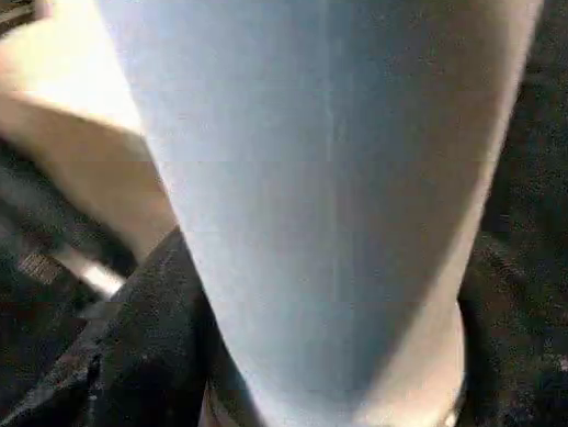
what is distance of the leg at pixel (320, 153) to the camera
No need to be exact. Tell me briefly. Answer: Roughly 4 cm.
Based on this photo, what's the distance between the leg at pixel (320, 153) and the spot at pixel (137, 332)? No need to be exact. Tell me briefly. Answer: Best guess: 4 cm.
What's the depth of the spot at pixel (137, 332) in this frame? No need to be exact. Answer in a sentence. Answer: Its depth is about 7 cm.
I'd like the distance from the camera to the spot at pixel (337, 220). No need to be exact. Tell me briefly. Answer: Depth: 5 cm.
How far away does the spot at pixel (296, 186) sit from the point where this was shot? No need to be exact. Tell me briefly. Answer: Depth: 5 cm.
